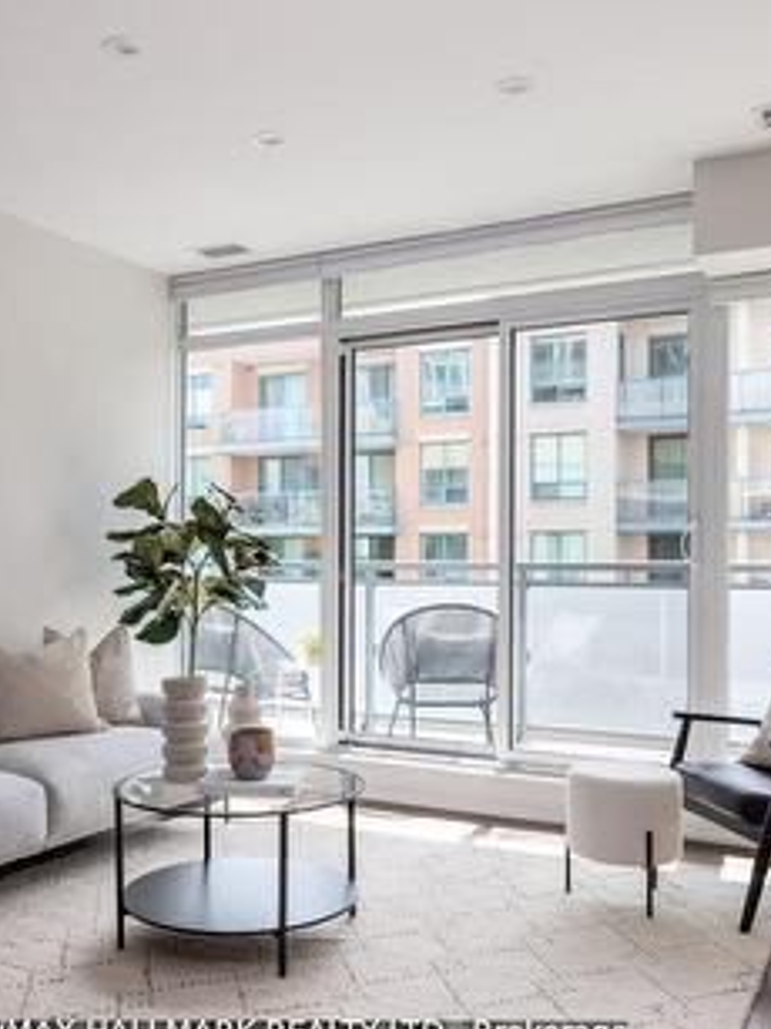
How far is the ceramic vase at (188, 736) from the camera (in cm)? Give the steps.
Edges: (185, 675), (185, 784)
True size ≈ 39.7 cm
Size in the image = 784 − 675 = 109 px
Focal length ≈ 1020 px
Distance from the camera = focal length × true size / size in the image = 1020 × 39.7 / 109 = 371.5 cm
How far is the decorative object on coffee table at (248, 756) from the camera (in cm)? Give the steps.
Edges: (251, 724), (251, 781)
True size ≈ 19.7 cm
Size in the image = 781 − 724 = 57 px
Distance from the camera = focal length × true size / size in the image = 1020 × 19.7 / 57 = 352.5 cm
